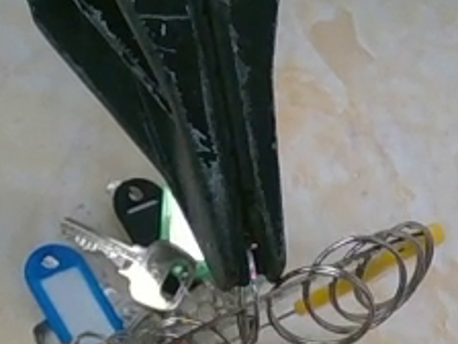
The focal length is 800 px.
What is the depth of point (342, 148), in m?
0.35
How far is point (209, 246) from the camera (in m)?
0.16
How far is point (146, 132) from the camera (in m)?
0.17
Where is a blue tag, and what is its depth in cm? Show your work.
Pixel: (62, 283)
Edge pixels: (42, 249), (91, 332)
Size in the image = √((91 − 42)² + (332 − 249)²) = 96 px
Actual size ≈ 3.5 cm
Depth = focal length × actual size / size in the image = 800 × 3.5 / 96 = 29.2 cm
